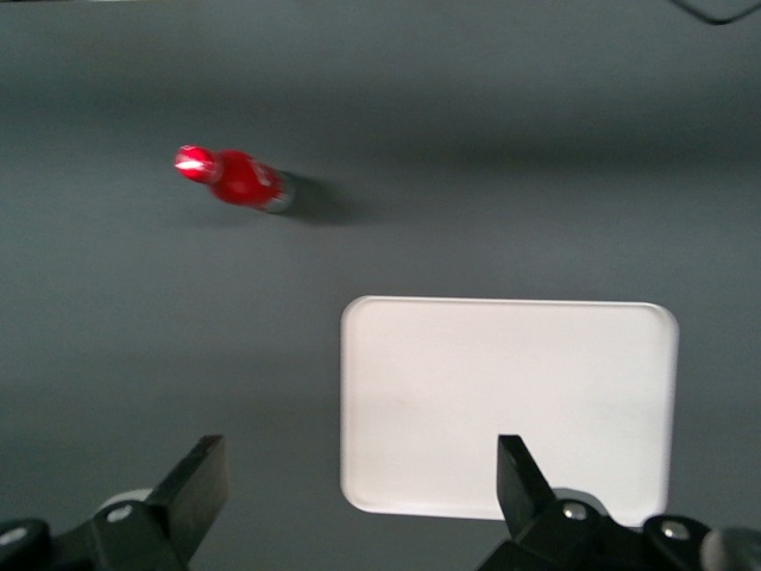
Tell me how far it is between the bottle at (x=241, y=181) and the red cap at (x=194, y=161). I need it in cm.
5.5 cm
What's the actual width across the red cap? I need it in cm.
3.4 cm
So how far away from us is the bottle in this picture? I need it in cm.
43.1 cm
